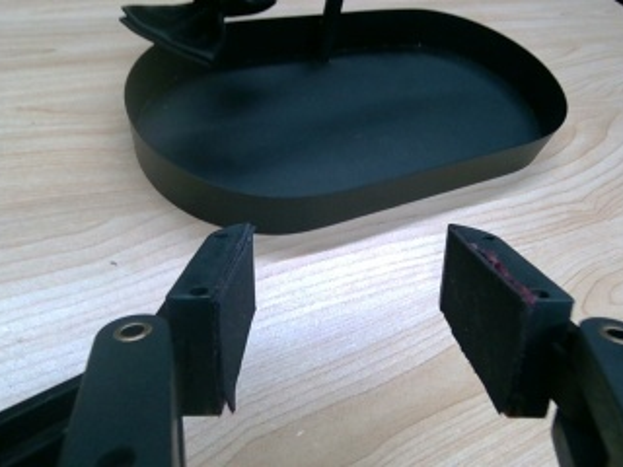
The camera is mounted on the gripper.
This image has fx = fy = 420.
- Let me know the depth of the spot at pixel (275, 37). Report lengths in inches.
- Close to 11.6 inches.
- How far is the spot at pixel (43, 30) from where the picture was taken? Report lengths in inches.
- Close to 11.3 inches.
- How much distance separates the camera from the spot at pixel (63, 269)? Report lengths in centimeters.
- Looks like 18.6 centimeters.
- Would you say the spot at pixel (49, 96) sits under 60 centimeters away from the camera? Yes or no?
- yes
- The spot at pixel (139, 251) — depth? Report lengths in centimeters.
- Its depth is about 19.8 centimeters.
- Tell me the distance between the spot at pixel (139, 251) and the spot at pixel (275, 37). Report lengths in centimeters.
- Somewhere around 18.4 centimeters.
